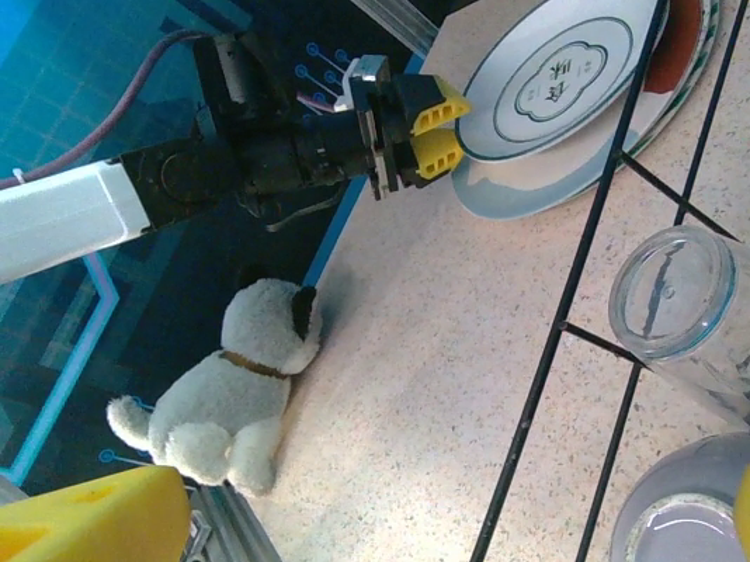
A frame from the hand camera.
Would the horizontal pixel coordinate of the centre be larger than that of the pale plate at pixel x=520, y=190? no
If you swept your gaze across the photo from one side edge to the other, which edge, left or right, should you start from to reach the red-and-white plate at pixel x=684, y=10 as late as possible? left
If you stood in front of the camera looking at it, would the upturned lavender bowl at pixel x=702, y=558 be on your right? no
